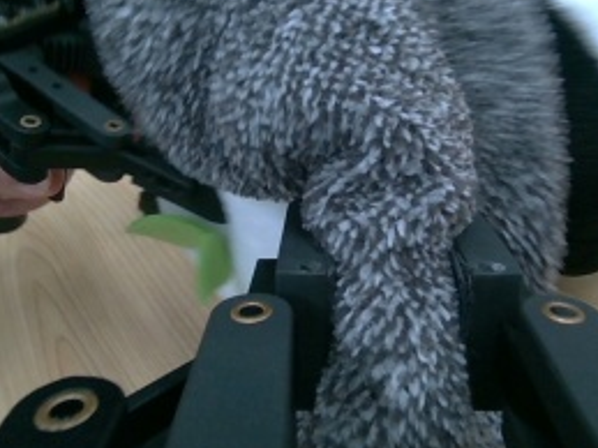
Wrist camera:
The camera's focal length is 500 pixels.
farthest of the spot at column 10, row 172 and the spot at column 165, row 396: the spot at column 10, row 172
the spot at column 365, row 8 depth value: 7.7 cm
distant one of the spot at column 51, row 248, the spot at column 370, row 250: the spot at column 51, row 248
